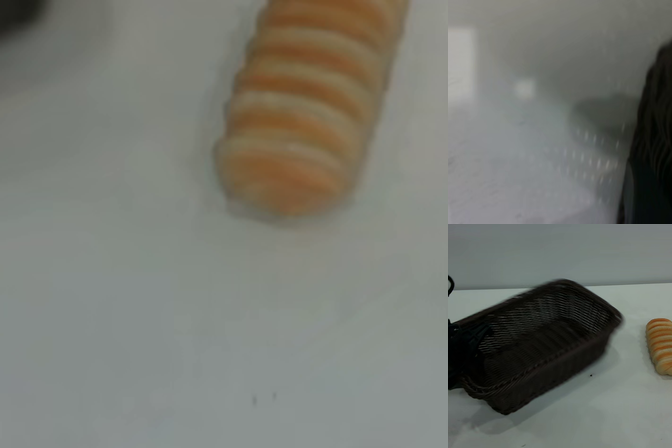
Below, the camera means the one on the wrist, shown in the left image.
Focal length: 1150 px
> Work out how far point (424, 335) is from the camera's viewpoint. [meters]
around 0.486 meters
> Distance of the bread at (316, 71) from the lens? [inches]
around 19.3 inches
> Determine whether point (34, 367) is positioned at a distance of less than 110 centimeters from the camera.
yes
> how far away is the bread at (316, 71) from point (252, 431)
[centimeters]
around 15.4 centimeters
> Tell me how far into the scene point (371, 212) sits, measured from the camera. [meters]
around 0.512 meters
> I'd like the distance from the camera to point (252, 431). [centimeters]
around 46.5 centimeters
